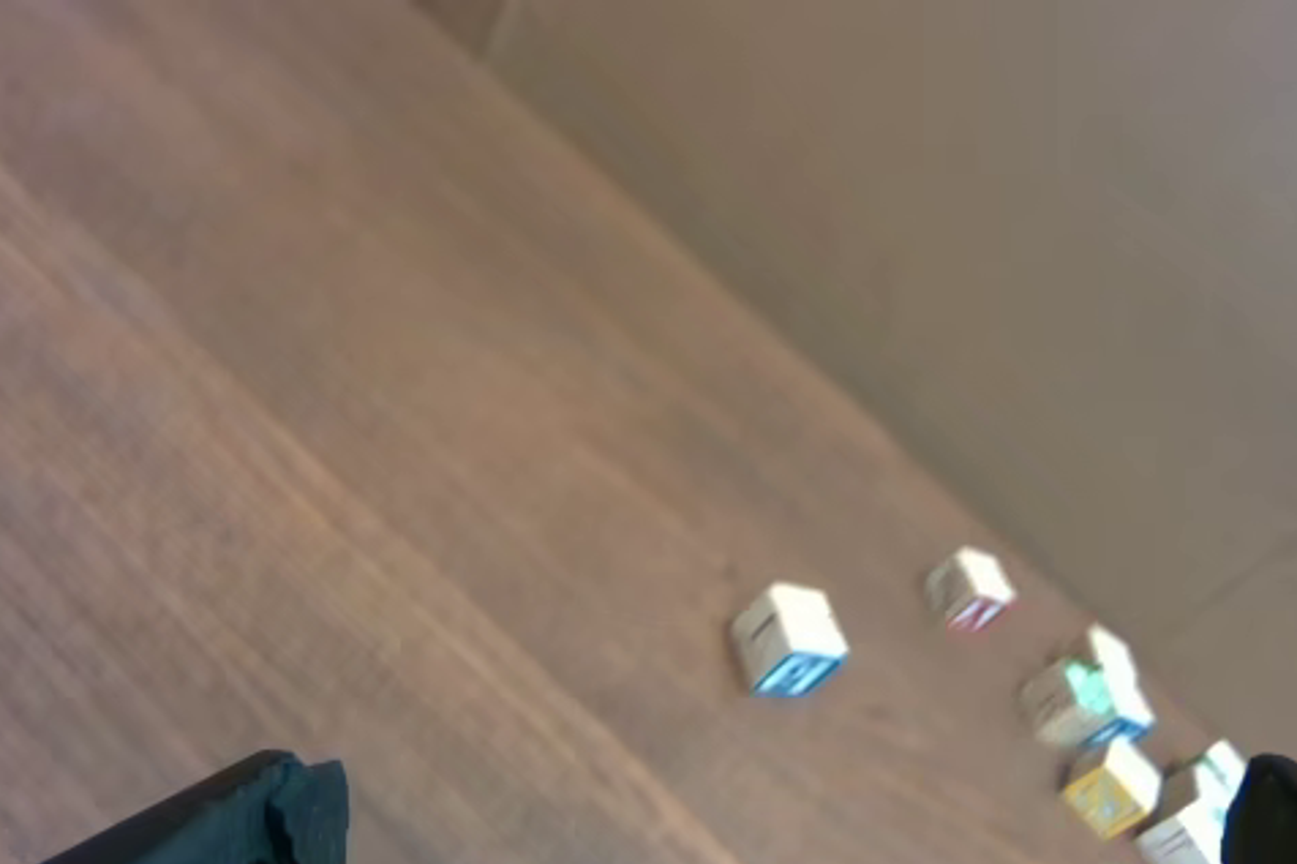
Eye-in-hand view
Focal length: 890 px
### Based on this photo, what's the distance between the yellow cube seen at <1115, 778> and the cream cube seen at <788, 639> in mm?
around 199 millimeters

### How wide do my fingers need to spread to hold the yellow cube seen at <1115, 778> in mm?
around 43 millimeters

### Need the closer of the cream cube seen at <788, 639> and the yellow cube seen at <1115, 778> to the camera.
the cream cube

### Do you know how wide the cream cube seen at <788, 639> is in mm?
around 39 millimeters

